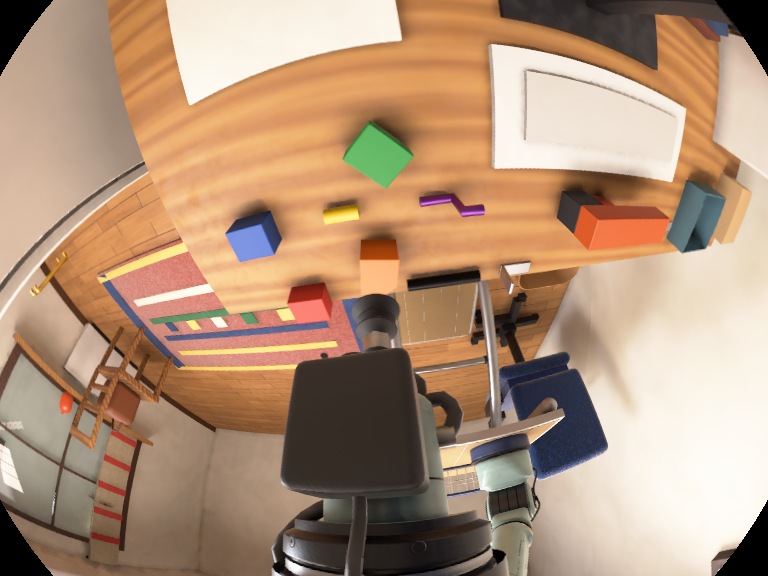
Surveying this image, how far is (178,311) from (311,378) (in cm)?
207.7

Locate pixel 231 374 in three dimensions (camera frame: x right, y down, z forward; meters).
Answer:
(-1.467, 0.832, 2.160)

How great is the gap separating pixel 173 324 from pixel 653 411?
3140 millimetres

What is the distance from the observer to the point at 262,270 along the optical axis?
396mm

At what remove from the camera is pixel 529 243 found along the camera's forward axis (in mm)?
384

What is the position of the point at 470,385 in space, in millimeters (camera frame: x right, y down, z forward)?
(874, 986, 2453)

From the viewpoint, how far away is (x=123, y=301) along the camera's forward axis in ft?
4.62

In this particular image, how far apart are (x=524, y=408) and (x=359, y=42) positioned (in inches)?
54.47

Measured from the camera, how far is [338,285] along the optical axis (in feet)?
1.40

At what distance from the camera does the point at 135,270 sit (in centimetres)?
123.7

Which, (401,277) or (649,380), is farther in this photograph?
(649,380)

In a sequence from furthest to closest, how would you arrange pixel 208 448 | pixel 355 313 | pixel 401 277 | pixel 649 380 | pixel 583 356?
1. pixel 208 448
2. pixel 583 356
3. pixel 649 380
4. pixel 401 277
5. pixel 355 313

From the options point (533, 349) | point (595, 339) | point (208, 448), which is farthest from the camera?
point (208, 448)

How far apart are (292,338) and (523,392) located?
147.1 cm

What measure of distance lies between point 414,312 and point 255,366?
1.46 metres

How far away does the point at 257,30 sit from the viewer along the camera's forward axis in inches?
6.37

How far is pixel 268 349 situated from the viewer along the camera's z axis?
1807mm

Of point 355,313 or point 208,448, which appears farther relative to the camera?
point 208,448

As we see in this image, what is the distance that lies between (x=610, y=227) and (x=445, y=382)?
2.33 m

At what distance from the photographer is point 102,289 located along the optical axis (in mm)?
1350

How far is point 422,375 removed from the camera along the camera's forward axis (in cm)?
222.0

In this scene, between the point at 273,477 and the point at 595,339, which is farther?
the point at 273,477

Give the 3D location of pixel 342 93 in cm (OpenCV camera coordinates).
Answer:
(-4.6, -21.6, 23.6)
